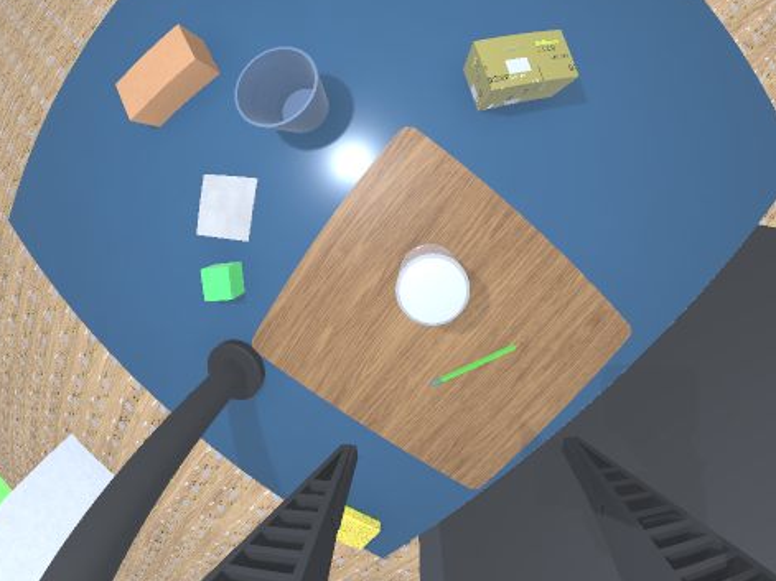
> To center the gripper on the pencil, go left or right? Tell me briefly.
Easy: right.
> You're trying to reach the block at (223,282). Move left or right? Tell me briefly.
Hmm, left.
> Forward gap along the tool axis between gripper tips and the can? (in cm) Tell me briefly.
It's 25.9 cm.
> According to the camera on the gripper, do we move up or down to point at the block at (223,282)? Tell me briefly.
Needs to go up.
